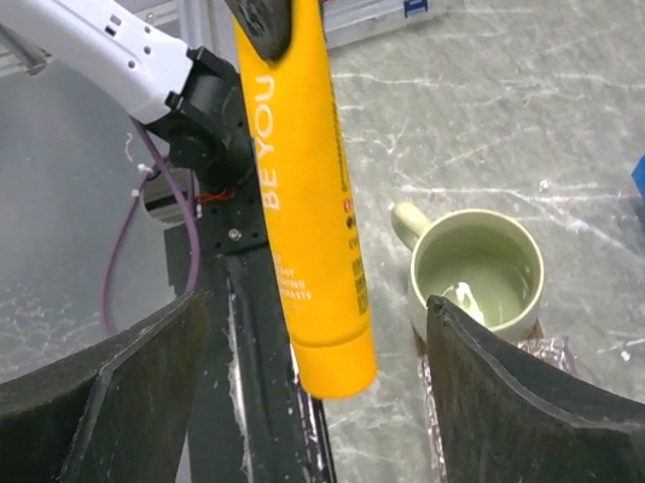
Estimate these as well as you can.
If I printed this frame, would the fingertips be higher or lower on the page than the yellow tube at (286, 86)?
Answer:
In the frame, the fingertips appear lower than the yellow tube at (286, 86).
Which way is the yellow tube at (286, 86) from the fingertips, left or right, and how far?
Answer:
0.3in left or so.
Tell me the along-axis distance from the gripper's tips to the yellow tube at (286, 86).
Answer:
Still 1.9in.
